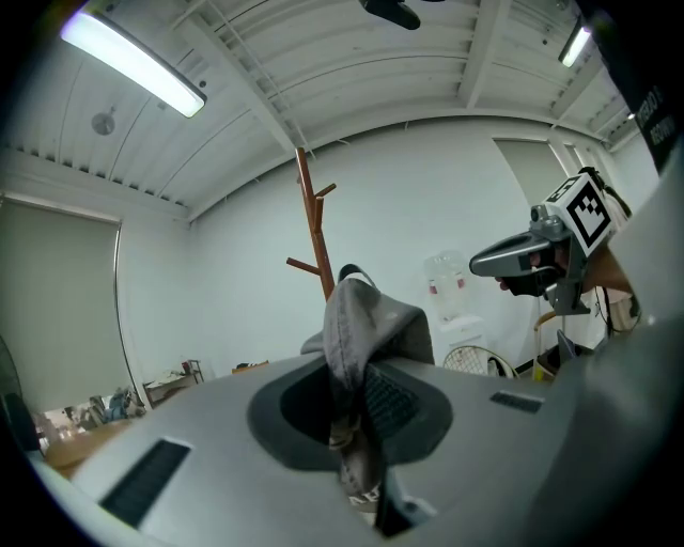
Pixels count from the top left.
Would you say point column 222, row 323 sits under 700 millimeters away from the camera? no
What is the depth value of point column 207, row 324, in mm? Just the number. 1699
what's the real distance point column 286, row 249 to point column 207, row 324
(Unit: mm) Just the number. 1534
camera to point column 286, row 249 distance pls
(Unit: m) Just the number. 1.522
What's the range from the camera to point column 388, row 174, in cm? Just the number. 136.3
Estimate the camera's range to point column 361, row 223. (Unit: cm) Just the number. 137.8
